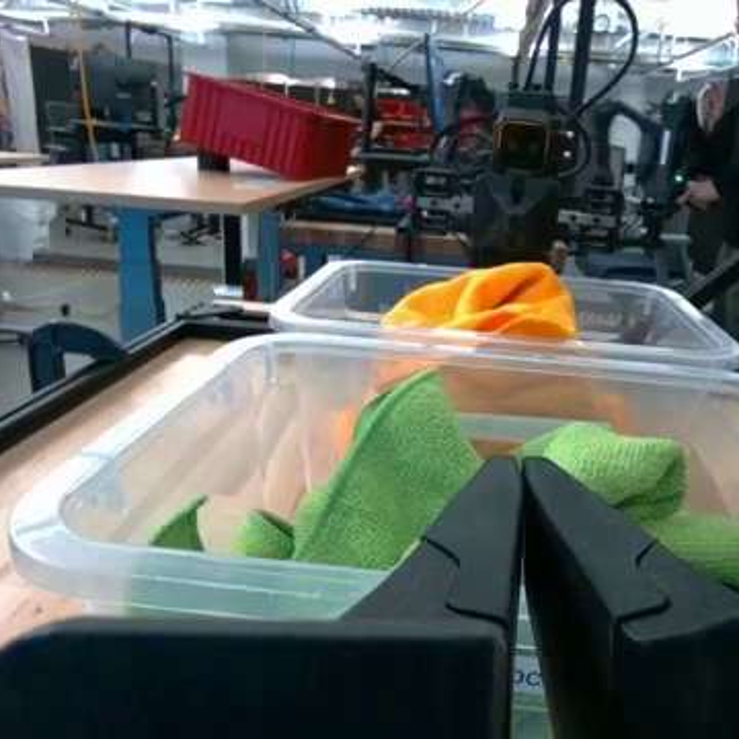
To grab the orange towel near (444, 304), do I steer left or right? left
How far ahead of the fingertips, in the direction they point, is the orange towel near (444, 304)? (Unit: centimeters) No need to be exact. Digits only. 29
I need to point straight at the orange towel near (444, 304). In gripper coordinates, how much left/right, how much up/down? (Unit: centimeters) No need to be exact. left 2; down 4
